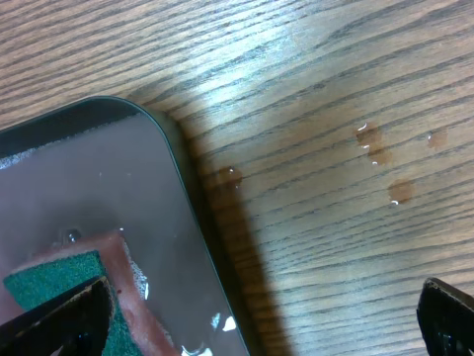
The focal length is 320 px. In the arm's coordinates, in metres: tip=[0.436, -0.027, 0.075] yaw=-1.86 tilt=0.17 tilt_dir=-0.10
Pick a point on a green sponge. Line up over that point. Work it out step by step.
Green sponge: pixel (41, 282)
Going straight down, the gripper lands at: (269, 203)
Gap right in the picture ≈ -0.116 m
Gap up in the picture ≈ -0.037 m
Picture right, in the arm's axes = (cos(yaw), sin(yaw)) = (cos(-1.86), sin(-1.86)) = (-0.285, -0.958)
Picture up, in the arm's axes = (-sin(yaw), cos(yaw)) = (0.958, -0.285)
Move = gap right × picture right + gap up × picture up = -0.116 × (-0.285, -0.958) + (-0.037) × (0.958, -0.285) = (-0.002, 0.122) m
New position = tip + move = (0.436, -0.027) + (-0.002, 0.122) = (0.434, 0.095) m
Distance to move = √((-0.002)² + 0.122²) = 0.122 m
Lined up already (within 0.02 m)? 0.122 ≥ 0.02, so no
